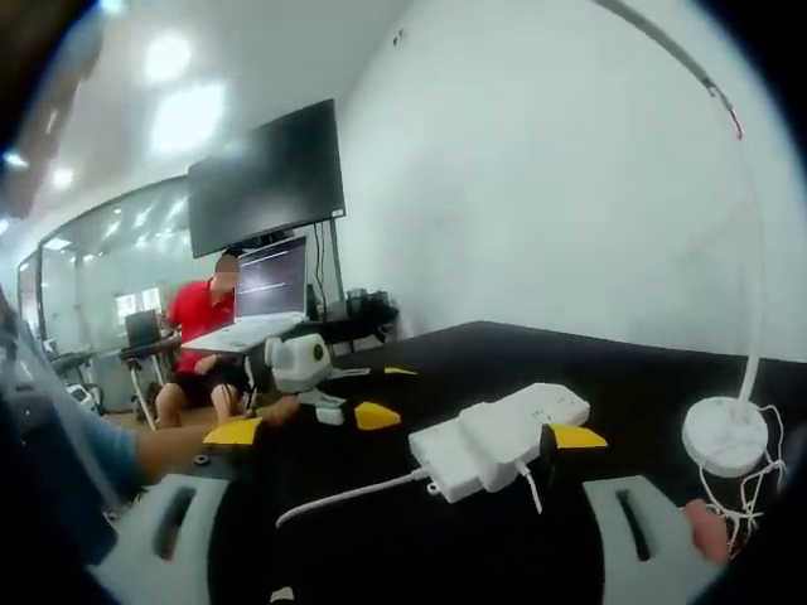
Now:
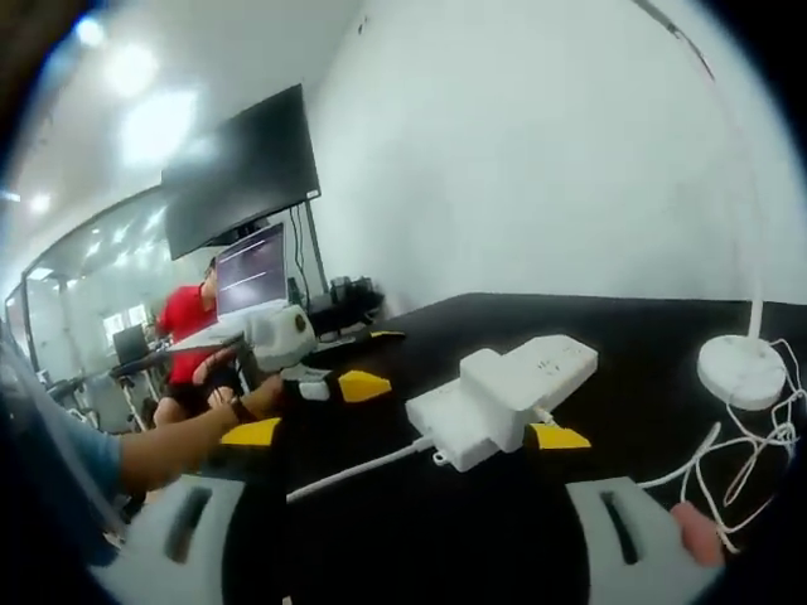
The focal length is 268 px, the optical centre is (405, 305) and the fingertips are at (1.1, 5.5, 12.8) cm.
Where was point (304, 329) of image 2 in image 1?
[321, 358]
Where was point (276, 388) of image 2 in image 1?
[291, 408]
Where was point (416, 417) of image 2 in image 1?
[418, 450]
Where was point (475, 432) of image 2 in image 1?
[466, 470]
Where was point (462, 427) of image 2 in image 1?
[455, 464]
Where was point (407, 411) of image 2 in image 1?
[410, 444]
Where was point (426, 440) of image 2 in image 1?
[423, 471]
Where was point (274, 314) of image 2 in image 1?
[294, 340]
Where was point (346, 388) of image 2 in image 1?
[360, 417]
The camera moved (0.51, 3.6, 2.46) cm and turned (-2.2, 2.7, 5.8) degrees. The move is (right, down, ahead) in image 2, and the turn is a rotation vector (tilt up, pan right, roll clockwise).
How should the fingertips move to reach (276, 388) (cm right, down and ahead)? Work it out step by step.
Match in image 1: (291, 408)
Lens distortion: too large to triangulate
Depth ≈ 26.9 cm
Right of the camera ≈ -14.6 cm
Down from the camera ≈ 9.5 cm
From the fingertips = (right, down, depth) - fingertips = (-14.6, 9.5, 26.9) - (1.1, 5.5, 12.8) = (-15.7, 4.0, 14.1) cm
Between the fingers? no
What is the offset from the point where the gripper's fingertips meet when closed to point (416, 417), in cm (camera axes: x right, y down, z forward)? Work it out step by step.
Match in image 1: (418, 450)
Lens distortion: too large to triangulate
Depth ≈ 23.5 cm
Right of the camera ≈ 1.1 cm
Down from the camera ≈ 10.5 cm
From the fingertips = (right, down, depth) - fingertips = (1.1, 10.5, 23.5) - (1.1, 5.5, 12.8) = (0.0, 5.0, 10.7) cm
Between the fingers? no
